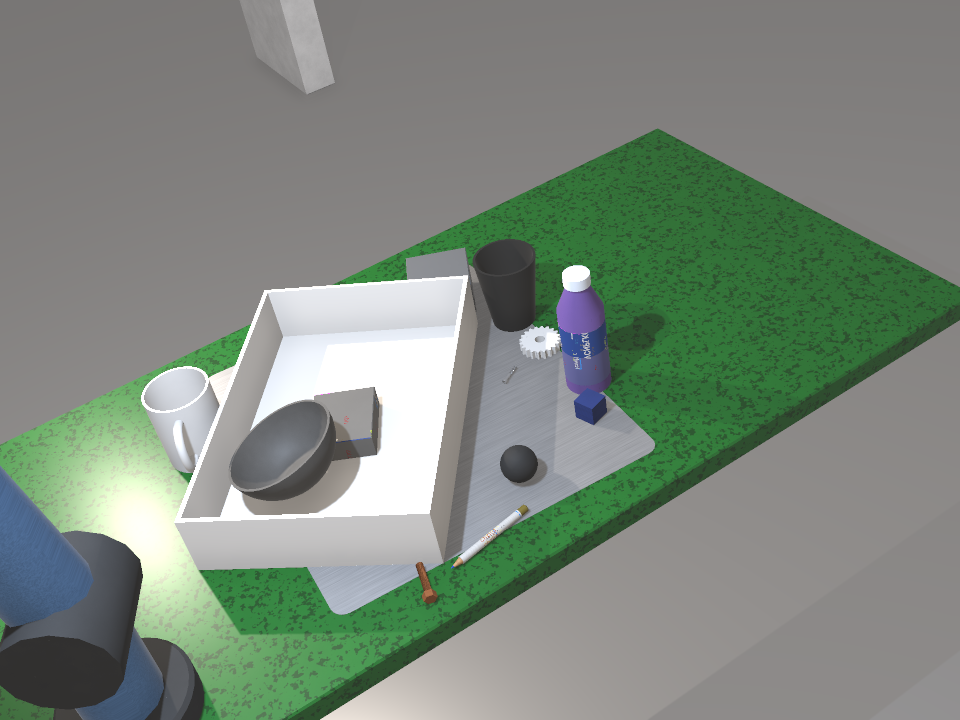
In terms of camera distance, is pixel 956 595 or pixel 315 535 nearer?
pixel 315 535

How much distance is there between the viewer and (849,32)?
337.6 cm

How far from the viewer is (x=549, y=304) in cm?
138.2

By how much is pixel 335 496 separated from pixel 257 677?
8.81 inches

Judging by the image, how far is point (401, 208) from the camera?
3002 mm

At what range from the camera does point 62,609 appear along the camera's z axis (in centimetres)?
86.0

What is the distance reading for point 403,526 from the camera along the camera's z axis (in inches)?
41.67

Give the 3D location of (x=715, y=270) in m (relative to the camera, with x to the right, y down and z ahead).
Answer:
(0.298, -0.113, 1.382)

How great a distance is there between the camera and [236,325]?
270.6cm

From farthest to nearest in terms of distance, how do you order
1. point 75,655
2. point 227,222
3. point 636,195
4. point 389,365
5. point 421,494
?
point 227,222 > point 636,195 > point 389,365 > point 421,494 > point 75,655

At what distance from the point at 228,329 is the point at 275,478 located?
5.162 ft

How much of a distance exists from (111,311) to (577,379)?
1.94 metres

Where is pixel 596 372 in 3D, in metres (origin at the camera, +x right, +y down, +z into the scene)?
(0.130, 0.014, 1.223)

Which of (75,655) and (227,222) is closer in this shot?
(75,655)

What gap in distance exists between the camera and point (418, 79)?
3595 millimetres

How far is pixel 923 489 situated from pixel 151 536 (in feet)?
4.64

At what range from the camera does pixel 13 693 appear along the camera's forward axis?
0.88 m
